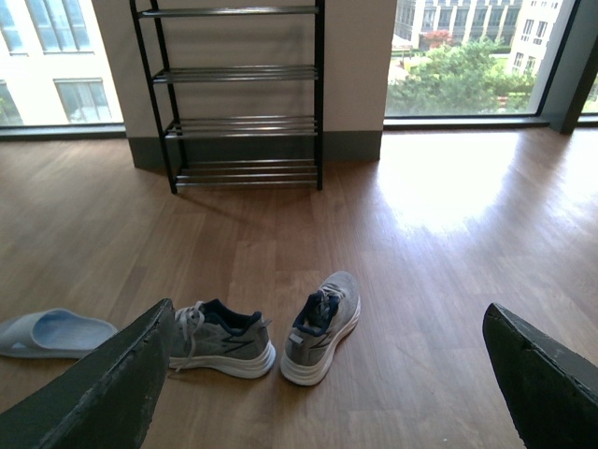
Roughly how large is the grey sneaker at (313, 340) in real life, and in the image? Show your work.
True span ≈ 24.1 cm
Endpoints: (289, 380), (352, 277)
Span in the image = √((352 - 289)² + (380 - 277)²) = 121 px
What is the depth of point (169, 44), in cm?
115.5
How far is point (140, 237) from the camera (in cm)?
101.9
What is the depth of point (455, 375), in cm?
65.8
